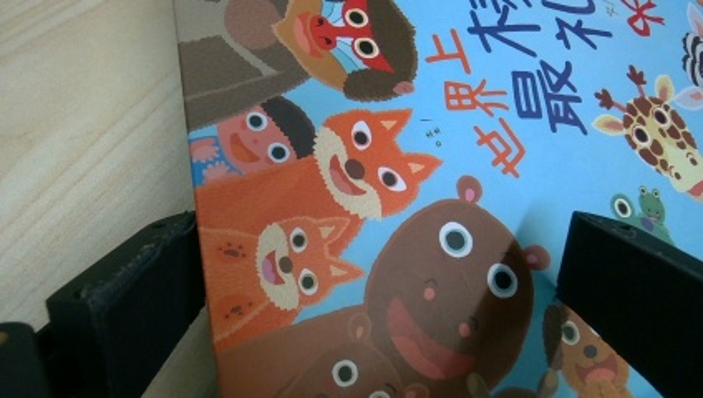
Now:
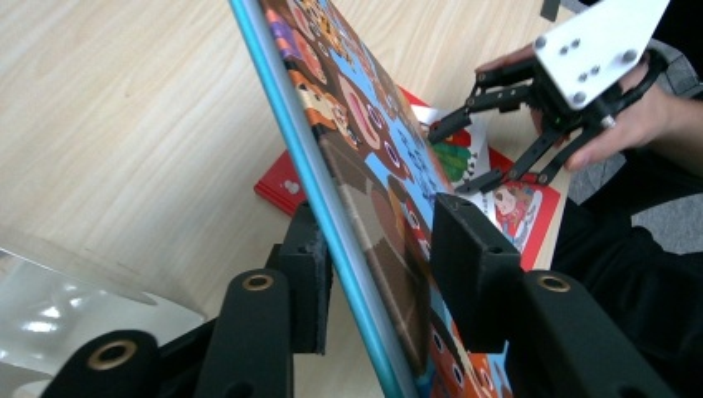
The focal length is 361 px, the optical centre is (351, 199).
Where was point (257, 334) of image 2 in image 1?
on the gripper
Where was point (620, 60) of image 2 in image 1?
out of view
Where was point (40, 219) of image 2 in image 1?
out of view
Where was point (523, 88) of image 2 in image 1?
out of view
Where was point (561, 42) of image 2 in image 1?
out of view
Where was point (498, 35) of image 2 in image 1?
out of view
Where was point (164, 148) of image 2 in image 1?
out of view
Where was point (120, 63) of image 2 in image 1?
out of view
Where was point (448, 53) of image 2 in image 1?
out of view
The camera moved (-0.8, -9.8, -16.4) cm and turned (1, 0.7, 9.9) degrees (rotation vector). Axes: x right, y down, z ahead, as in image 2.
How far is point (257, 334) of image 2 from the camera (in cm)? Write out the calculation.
Match in image 1: it moves with the camera, so can't triangulate
Estimated depth ≈ 5.5 cm
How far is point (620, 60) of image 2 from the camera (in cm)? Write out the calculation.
Match in image 1: out of view, so can't triangulate
Estimated depth ≈ 21.0 cm
